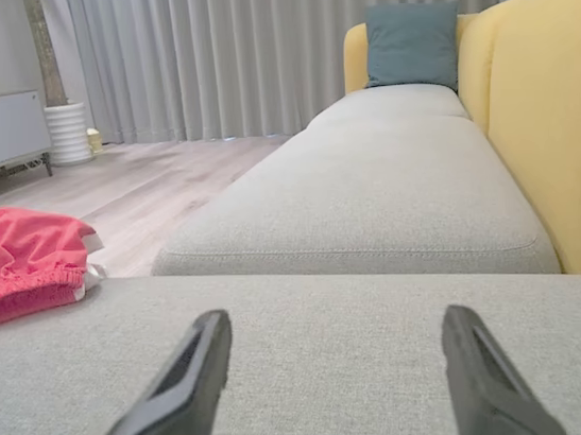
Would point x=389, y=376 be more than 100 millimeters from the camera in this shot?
yes
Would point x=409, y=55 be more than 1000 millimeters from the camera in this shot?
yes
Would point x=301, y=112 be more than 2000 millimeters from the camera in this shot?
yes
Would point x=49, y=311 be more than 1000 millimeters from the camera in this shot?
no
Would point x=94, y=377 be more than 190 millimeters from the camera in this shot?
yes
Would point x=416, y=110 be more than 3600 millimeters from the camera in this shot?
no
